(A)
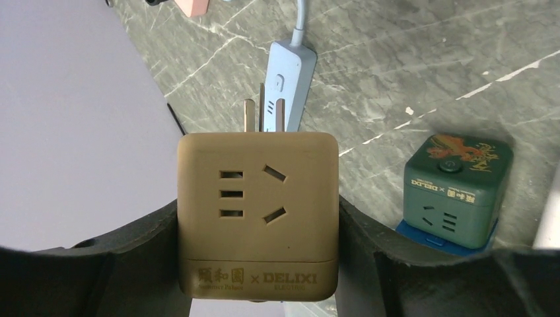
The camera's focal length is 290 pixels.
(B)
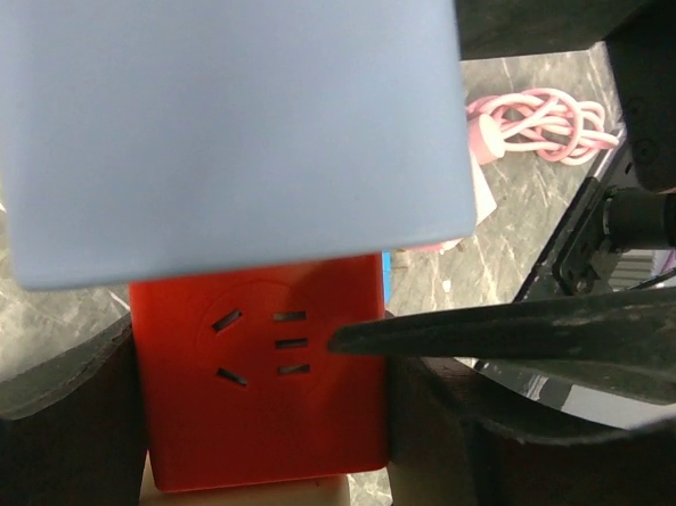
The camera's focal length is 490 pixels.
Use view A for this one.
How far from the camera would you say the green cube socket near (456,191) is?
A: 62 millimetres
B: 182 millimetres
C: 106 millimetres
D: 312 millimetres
B
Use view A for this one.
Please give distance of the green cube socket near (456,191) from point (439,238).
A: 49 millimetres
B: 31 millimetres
A
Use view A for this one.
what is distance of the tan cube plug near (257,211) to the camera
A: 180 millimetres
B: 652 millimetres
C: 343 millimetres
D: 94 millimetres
D
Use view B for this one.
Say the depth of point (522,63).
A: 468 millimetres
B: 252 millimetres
A
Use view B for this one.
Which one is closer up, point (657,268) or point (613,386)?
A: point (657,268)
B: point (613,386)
B
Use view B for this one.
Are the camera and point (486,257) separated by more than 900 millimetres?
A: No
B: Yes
A
